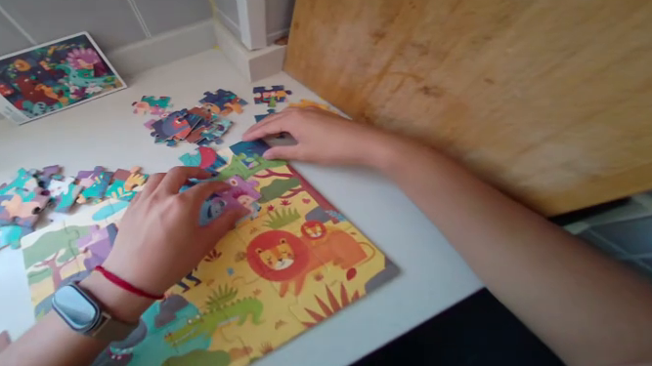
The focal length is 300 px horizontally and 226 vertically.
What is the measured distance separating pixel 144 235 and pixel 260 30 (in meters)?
0.346

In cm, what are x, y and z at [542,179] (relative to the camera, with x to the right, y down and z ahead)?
(16.1, -1.0, 30.7)

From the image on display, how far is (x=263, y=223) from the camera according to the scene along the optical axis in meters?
0.334

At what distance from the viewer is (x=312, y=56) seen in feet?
1.219

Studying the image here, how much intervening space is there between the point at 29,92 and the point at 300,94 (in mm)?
393

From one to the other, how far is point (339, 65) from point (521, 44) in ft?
0.568

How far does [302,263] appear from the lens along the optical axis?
1.067 feet

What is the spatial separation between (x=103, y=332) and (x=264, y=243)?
15.7cm

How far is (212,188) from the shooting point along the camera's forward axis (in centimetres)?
29.1

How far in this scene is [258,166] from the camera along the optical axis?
362 mm

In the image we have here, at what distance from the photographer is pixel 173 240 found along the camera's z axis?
24.3 cm

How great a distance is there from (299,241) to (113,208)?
209 millimetres

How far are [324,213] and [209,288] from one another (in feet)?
0.476

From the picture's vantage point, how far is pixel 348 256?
33.3 centimetres

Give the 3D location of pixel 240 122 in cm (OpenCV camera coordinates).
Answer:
(-10.8, -10.2, 38.6)

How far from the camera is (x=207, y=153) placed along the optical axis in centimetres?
35.8

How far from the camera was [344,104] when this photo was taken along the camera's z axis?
397mm

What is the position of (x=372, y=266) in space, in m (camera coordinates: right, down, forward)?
(0.036, 0.095, 0.335)
